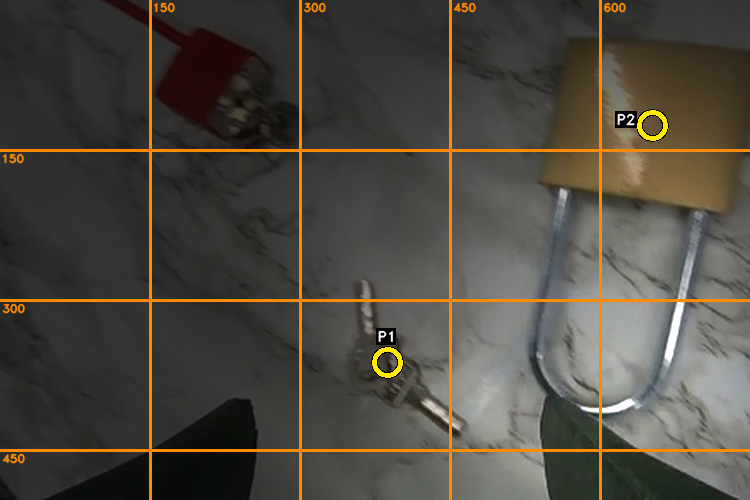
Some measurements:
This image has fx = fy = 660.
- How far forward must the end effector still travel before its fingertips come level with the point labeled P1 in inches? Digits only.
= 2.6
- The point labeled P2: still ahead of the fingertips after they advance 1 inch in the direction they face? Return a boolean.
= true
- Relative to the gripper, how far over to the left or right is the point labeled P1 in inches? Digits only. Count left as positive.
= +0.3
